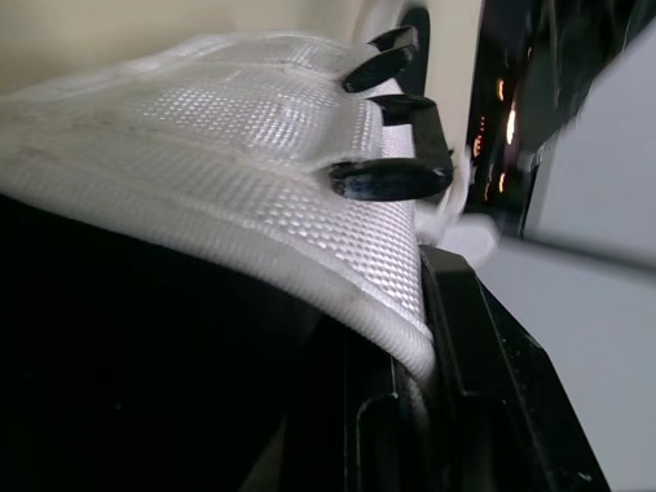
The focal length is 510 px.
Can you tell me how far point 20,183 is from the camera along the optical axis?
0.063 meters

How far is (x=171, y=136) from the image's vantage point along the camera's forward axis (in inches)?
2.71

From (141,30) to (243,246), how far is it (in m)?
0.106

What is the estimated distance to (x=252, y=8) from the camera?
0.183m

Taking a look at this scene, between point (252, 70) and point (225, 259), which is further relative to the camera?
point (252, 70)

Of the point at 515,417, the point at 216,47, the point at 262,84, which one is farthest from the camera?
the point at 216,47

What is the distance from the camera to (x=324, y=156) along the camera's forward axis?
0.246ft

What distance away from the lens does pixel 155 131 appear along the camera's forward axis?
0.070 metres

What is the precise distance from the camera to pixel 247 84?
9.0cm

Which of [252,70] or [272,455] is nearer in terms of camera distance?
[272,455]

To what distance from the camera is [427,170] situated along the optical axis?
7.2cm

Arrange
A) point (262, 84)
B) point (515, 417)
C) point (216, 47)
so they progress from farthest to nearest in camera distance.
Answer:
point (216, 47)
point (262, 84)
point (515, 417)

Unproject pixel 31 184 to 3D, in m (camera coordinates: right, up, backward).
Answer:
(-0.037, 0.008, -0.063)

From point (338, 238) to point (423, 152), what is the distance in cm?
2.7

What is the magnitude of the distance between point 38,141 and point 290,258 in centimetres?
3.8

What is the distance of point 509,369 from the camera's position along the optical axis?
2.39 inches

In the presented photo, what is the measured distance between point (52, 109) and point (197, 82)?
24mm

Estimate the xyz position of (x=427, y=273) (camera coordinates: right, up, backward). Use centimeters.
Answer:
(1.5, -0.4, -7.4)

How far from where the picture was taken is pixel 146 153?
6.5cm

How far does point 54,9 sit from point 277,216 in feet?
0.299

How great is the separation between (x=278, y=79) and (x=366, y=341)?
0.059m

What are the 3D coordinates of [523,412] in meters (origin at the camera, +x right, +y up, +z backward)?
(0.022, -0.019, -0.057)
